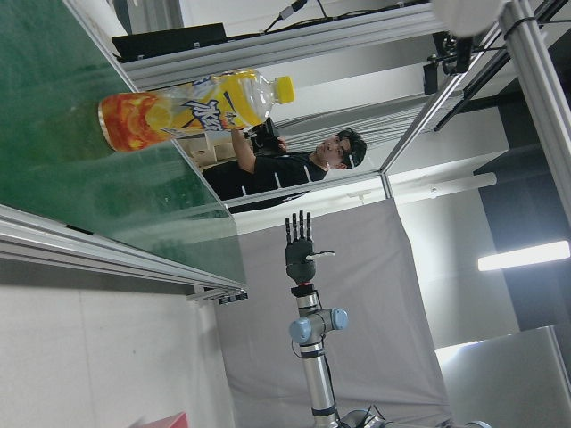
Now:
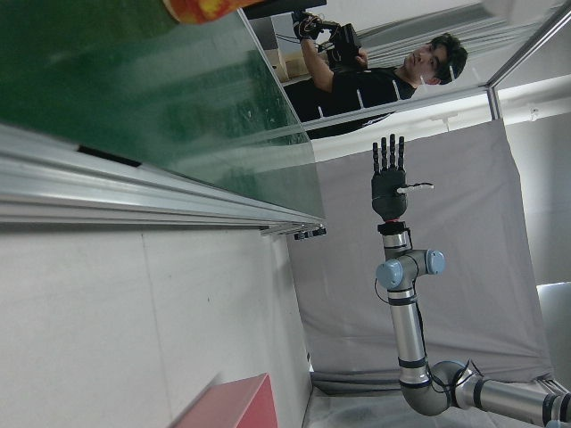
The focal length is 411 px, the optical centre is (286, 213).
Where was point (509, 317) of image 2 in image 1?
[412, 369]
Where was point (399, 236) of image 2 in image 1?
[310, 298]
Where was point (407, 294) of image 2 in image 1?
[316, 348]
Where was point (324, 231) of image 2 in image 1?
[246, 296]
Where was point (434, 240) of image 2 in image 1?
[345, 302]
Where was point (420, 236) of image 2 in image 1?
[333, 299]
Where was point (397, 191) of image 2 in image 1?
[306, 258]
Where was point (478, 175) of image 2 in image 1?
[378, 244]
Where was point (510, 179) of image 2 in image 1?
[404, 247]
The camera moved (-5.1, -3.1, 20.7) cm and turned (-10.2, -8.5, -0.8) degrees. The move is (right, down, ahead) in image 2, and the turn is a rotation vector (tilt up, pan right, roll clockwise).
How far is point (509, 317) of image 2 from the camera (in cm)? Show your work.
Same point in image 1: (412, 369)
Lens distortion: small
Without the rotation = (412, 369) rotated by (10.2, 8.5, 0.8) degrees = (472, 298)
Shift in x = 472 - 509 = -37 px
Pixels from centre = 472 - 286 = 186 px
Depth = (focal length × move right - pixels from centre × move ahead) / shift = (411 × (-5.1) - 186 × 20.7) / (-37) = (-2096.1 - 3850.2) / (-37) = -5946.3 / (-37) = 160.7 cm
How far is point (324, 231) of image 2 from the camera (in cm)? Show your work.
Same point in image 1: (246, 296)
Lens distortion: small
Without the rotation = (246, 296) rotated by (10.2, 8.5, 0.8) degrees = (307, 221)
Shift in x = 307 - 324 = -17 px
Pixels from centre = 307 - 286 = 21 px
Depth = (focal length × move right - pixels from centre × move ahead) / shift = (411 × (-5.1) - 21 × 20.7) / (-17) = (-2096.1 - 434.7) / (-17) = -2530.8 / (-17) = 148.9 cm
